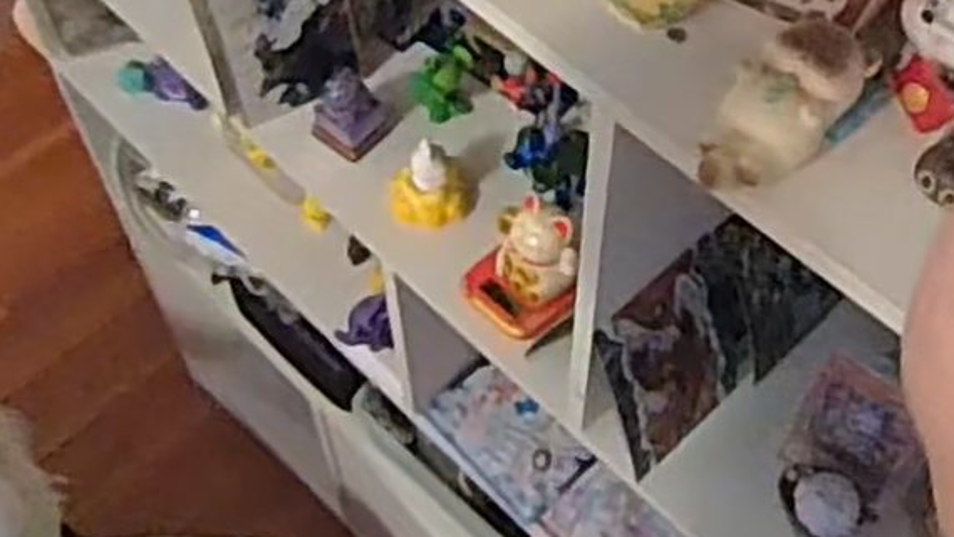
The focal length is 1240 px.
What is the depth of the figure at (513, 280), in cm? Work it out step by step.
Edges: (569, 214), (496, 328)
Real size ~ 8.0 cm
Size in pixels = sqrt((569 - 496)**2 + (328 - 214)**2) = 135 px
Depth = focal length * real size / size in pixels = 1240 * 8.0 / 135 = 73.5 cm
